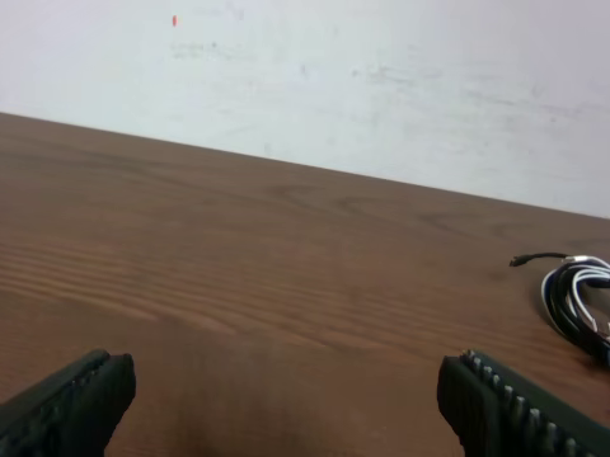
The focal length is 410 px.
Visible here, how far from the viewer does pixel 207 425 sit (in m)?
0.253

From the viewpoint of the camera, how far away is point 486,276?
1.477 feet

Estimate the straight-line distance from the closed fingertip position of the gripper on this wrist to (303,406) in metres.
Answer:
0.201

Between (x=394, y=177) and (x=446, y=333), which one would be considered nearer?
(x=446, y=333)

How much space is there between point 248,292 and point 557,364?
10.58 inches

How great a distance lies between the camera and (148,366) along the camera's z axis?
0.922 ft

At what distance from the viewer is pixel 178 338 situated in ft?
1.005

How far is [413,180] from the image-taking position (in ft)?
2.055

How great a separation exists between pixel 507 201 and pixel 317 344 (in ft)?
1.472

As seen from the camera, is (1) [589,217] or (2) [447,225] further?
(1) [589,217]

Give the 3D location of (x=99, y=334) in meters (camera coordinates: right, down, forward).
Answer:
(-0.151, 0.078, 0.295)

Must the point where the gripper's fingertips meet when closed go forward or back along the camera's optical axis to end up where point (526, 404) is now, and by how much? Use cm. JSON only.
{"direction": "back", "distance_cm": 2.4}

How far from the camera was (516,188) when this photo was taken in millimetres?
624

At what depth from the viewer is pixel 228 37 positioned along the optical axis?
53.8cm

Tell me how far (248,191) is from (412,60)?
27.2cm

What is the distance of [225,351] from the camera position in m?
0.305

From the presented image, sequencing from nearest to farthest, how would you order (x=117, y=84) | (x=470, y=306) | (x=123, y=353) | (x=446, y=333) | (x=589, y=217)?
(x=123, y=353) < (x=446, y=333) < (x=470, y=306) < (x=117, y=84) < (x=589, y=217)

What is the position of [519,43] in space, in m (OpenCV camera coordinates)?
(0.268, -0.232, 0.525)

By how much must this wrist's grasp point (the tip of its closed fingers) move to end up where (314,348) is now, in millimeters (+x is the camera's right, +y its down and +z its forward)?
(12, 60, 227)

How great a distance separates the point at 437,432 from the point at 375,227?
0.852ft

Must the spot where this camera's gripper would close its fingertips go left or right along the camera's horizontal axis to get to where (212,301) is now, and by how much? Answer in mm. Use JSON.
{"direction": "left", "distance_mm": 73}

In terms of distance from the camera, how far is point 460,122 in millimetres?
578

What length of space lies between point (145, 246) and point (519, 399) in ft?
1.223

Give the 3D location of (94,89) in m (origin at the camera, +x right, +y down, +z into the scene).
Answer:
(-0.304, -0.201, 0.581)

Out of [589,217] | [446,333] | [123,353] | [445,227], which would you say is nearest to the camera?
[123,353]

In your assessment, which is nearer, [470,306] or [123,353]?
[123,353]

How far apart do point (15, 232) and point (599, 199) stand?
0.755 meters
